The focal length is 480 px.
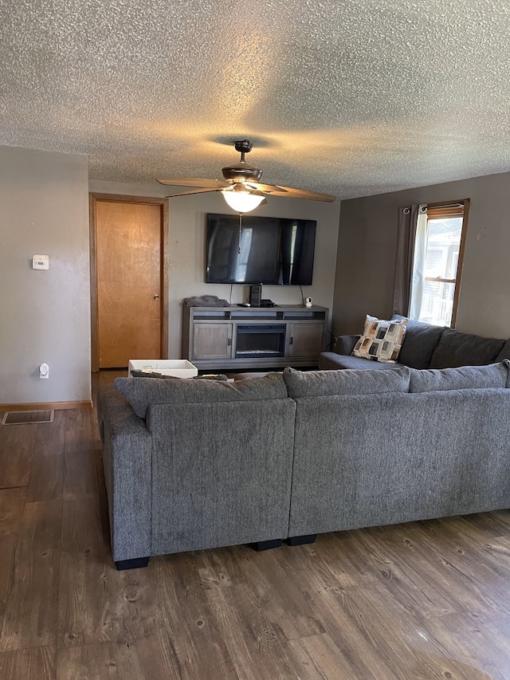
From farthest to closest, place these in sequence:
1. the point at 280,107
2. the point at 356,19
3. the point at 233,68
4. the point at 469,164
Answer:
the point at 469,164
the point at 280,107
the point at 233,68
the point at 356,19

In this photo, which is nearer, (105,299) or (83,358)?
(83,358)

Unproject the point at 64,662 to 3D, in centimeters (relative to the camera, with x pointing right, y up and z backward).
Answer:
(-68, -116, -173)

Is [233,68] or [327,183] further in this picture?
[327,183]

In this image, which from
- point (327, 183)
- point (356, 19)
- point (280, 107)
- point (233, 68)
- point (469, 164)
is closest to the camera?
point (356, 19)

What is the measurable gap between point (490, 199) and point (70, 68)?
3.52 meters

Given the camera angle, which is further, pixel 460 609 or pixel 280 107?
pixel 280 107

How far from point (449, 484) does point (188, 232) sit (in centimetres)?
440

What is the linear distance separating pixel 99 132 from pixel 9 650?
2.96 metres

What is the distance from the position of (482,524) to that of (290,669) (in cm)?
162

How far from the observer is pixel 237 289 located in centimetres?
634

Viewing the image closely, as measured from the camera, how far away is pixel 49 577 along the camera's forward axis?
2170 millimetres

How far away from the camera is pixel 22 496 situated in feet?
9.32

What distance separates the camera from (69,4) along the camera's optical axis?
1.57 metres

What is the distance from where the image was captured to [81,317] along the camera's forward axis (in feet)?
14.1

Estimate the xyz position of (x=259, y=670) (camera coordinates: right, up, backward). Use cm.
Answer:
(2, -119, -173)

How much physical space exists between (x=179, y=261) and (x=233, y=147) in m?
2.62

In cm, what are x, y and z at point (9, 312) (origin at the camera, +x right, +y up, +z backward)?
(-209, 24, -411)

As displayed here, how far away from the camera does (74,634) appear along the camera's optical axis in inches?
73.1

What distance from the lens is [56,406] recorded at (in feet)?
14.3

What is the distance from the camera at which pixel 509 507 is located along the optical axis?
2869 millimetres

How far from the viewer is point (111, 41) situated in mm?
1830

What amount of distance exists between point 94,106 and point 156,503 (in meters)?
2.13
